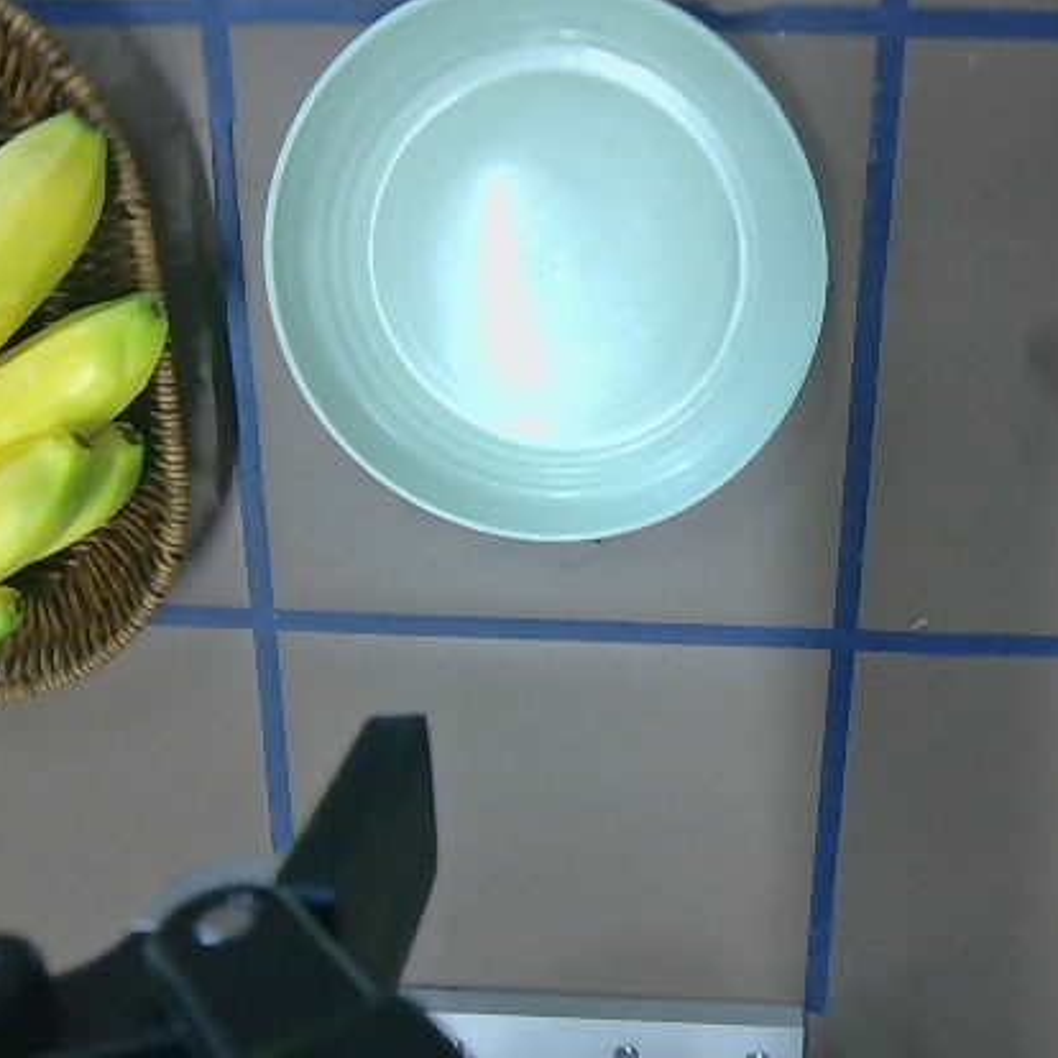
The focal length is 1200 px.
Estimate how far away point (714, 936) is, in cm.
53.5
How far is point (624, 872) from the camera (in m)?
0.525
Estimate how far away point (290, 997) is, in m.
0.086
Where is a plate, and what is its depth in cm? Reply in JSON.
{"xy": [543, 246], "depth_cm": 43.2}
